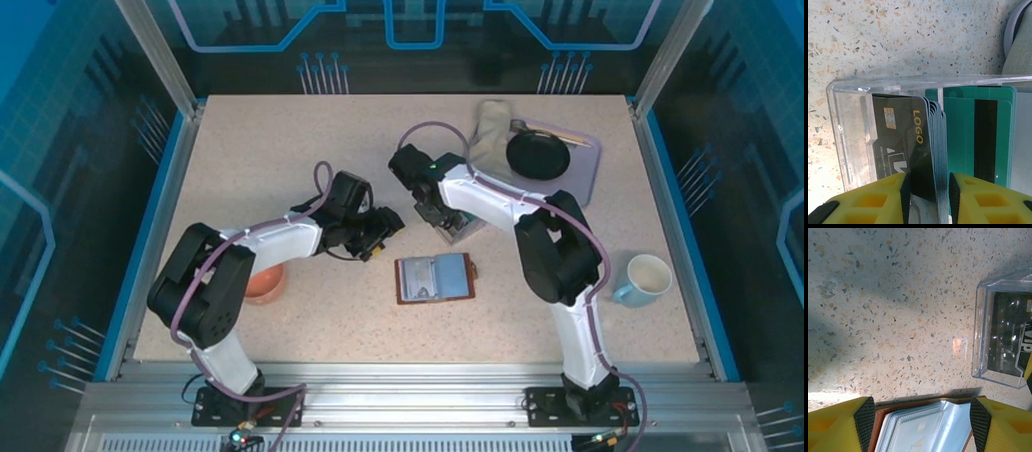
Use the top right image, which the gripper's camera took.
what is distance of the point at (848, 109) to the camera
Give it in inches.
4.7
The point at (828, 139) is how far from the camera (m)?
0.120
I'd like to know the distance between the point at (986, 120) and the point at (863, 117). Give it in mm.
78
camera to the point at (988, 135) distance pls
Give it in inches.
3.6
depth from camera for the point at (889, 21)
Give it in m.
0.122
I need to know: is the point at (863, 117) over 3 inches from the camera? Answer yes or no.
yes
